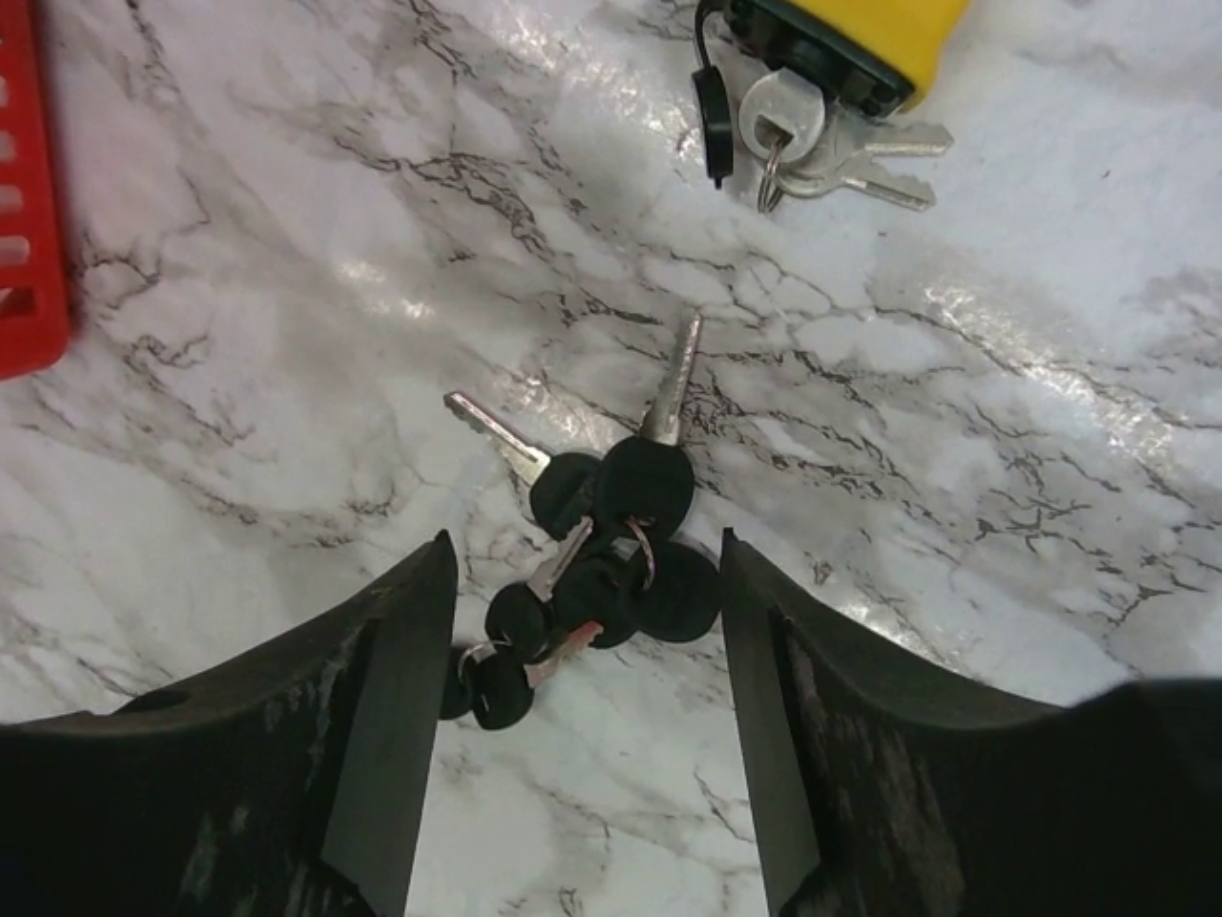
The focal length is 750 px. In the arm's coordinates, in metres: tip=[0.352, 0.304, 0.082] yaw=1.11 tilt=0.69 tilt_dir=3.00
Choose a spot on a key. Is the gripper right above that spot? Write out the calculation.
Key: at (558, 478)
Where the gripper would land: (646, 490)
Gap right in the image ≈ -0.026 m
Gap up in the image ≈ 0.001 m
Image right, in the arm's axes = (cos(yaw), sin(yaw)) = (cos(1.11), sin(1.11)) = (0.445, 0.896)
Image up, in the arm's axes = (-sin(yaw), cos(yaw)) = (-0.896, 0.445)
Move = gap right × image right + gap up × image up = -0.026 × (0.445, 0.896) + 0.001 × (-0.896, 0.445) = (-0.012, -0.023) m
Goal = tip + move = (0.352, 0.304) + (-0.012, -0.023) = (0.340, 0.281) m
Length of the move = √((-0.012)² + (-0.023)²) = 0.026 m
Lined up (within 0.02 m)? 0.026 ≥ 0.02, so no
